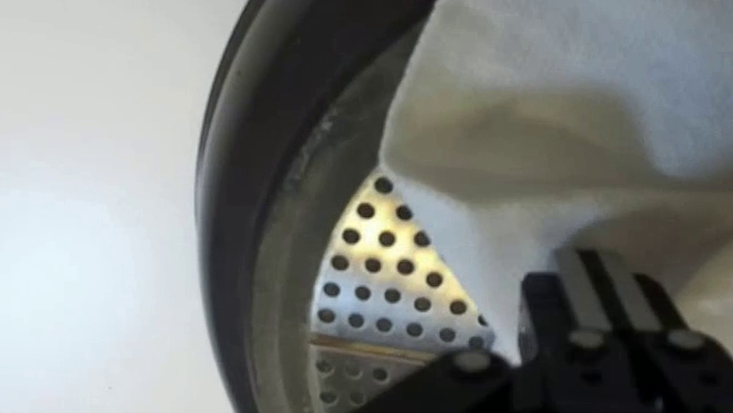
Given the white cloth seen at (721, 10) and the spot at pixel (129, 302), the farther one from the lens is the spot at pixel (129, 302).
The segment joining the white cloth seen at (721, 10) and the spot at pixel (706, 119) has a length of two centimetres.
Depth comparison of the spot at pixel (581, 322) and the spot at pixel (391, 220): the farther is the spot at pixel (391, 220).
